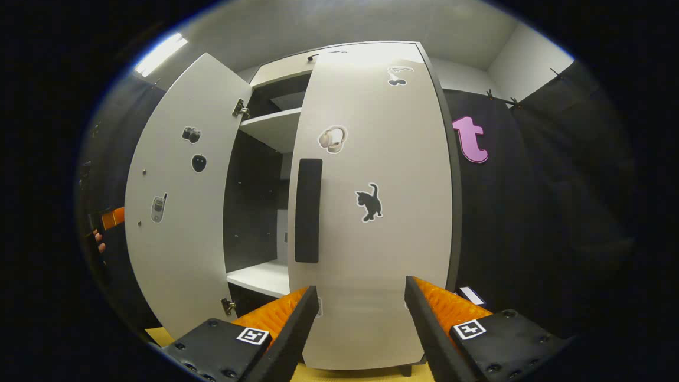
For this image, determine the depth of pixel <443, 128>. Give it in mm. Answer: About 281 mm
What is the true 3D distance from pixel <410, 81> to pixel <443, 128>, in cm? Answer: About 15.0 cm
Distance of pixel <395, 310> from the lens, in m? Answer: About 0.241 m
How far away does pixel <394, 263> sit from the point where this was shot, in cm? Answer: About 25.8 cm
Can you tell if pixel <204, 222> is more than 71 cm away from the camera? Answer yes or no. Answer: No
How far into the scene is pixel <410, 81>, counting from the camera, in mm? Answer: About 319 mm
